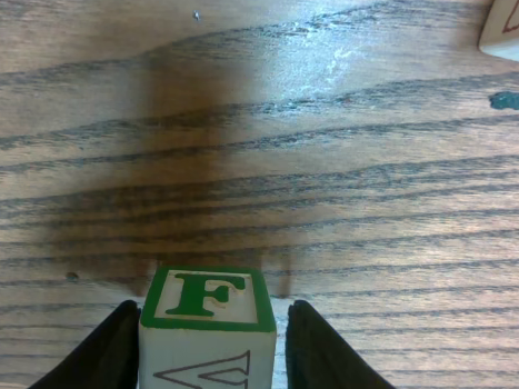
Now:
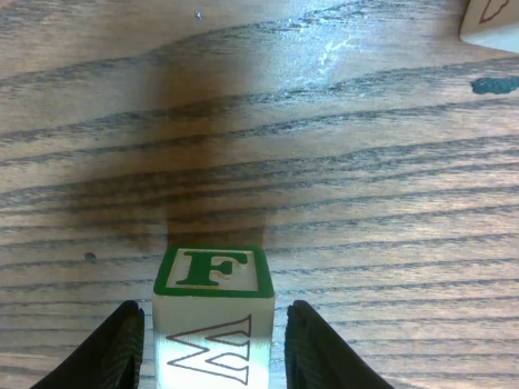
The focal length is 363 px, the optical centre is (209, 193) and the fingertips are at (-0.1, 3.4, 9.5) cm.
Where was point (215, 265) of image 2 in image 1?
[209, 290]
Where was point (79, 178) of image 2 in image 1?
[61, 190]
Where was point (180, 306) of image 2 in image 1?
[170, 340]
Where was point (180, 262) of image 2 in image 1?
[171, 287]
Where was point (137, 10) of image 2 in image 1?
[129, 8]
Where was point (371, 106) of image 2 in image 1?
[382, 119]
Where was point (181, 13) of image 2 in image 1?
[178, 13]
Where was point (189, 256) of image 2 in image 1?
[181, 279]
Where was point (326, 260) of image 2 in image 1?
[329, 284]
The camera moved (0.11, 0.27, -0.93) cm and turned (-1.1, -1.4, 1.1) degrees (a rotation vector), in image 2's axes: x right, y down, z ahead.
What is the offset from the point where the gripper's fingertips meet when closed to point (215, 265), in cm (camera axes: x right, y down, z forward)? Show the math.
In image 1: (209, 290)
Lens distortion: small
With the camera's turn undone = (209, 290) rotated by (1.1, 1.4, -1.1) degrees = (220, 283)
Shift in y = 283 - 265 = 18 px
Pixels from centre = 283 - 193 = 90 px
Depth = (focal length * move down - pixels from centre * move ahead) / shift = (363 * 0.27 - 90 * (-0.93)) / 18 = (98.01 - (-83.7)) / 18 = 181.71 / 18 = 10.1 cm
Right of the camera = (x - centre x) * depth / focal length = (215 - 209) * 10.1 / 363 = 0.2 cm
Down from the camera = (y - centre y) * depth / focal length = (265 - 193) * 10.1 / 363 = 2.0 cm
Offset = (right, down, depth) - fingertips = (0.2, 2.0, 10.1) - (-0.1, 3.4, 9.5) = (0.3, -1.4, 0.6) cm
Would the fingertips close on that exact spot? maybe
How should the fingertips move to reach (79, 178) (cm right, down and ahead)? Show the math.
In image 1: (61, 190)
Lens distortion: small
With the camera's turn undone = (61, 190) rotated by (1.1, 1.4, -1.1) degrees = (71, 186)
Shift in x = 71 - 79 = -8 px, too small to triangulate
Estimated depth ~ 10.8 cm
Right of the camera = (x - centre x) * depth / focal length = (79 - 209) * 10.8 / 363 = -3.9 cm
Down from the camera = (y - centre y) * depth / focal length = (178 - 193) * 10.8 / 363 = -0.4 cm
Offset = (right, down, depth) - fingertips = (-3.9, -0.4, 10.8) - (-0.1, 3.4, 9.5) = (-3.8, -3.8, 1.3) cm
Would the fingertips close on that exact spot? no
